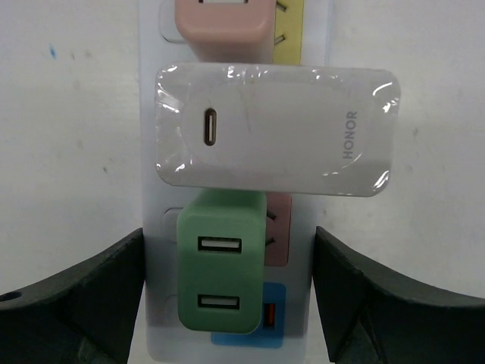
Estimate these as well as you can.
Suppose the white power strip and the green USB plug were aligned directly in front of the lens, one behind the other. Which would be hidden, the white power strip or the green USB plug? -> the white power strip
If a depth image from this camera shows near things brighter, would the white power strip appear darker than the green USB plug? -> yes
